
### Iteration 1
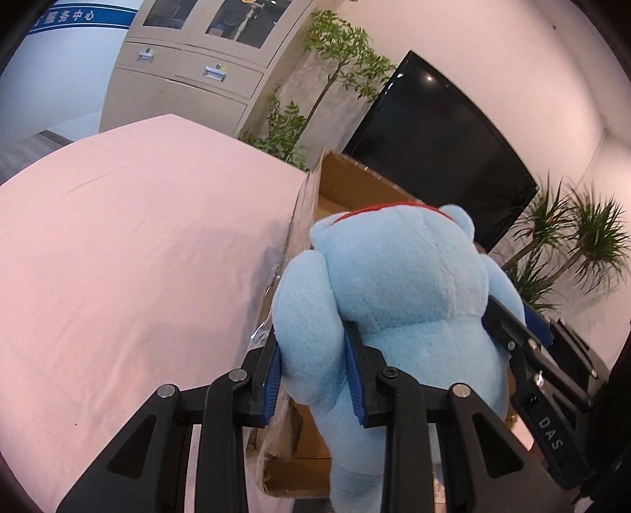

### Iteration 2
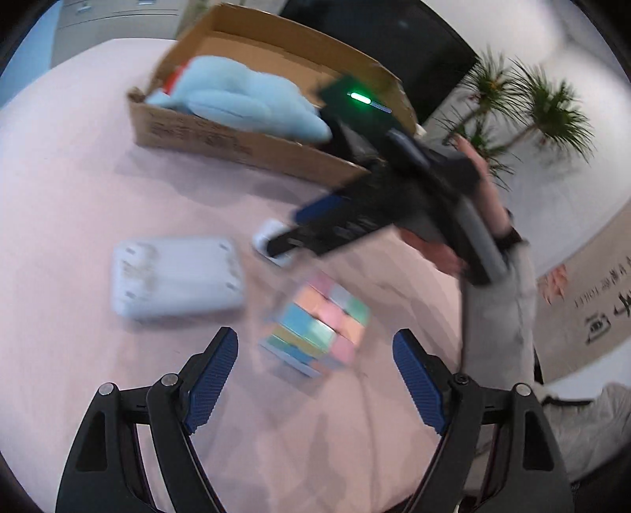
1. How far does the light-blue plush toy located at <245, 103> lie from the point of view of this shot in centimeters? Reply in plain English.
That's 18.1 centimetres.
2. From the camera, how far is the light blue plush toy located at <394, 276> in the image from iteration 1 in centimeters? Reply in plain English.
About 10.4 centimetres from the camera.
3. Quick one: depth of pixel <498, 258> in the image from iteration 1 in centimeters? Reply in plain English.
About 132.6 centimetres.
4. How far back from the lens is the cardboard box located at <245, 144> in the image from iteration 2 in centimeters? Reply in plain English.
About 23.0 centimetres from the camera.
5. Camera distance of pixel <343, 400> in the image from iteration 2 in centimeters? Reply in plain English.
Around 18.7 centimetres.
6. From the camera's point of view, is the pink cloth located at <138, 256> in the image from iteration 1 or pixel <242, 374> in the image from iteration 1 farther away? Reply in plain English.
I think the pink cloth located at <138, 256> in the image from iteration 1.
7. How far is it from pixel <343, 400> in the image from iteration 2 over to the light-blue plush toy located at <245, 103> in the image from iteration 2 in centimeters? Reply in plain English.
Around 28.3 centimetres.
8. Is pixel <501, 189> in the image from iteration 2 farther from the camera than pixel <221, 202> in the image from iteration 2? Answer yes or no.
yes
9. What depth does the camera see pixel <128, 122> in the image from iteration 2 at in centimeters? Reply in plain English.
I'd estimate 21.9 centimetres.
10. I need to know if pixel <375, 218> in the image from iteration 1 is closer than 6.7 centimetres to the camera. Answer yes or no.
no
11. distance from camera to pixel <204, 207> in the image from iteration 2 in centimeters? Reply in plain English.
It's about 21.9 centimetres away.
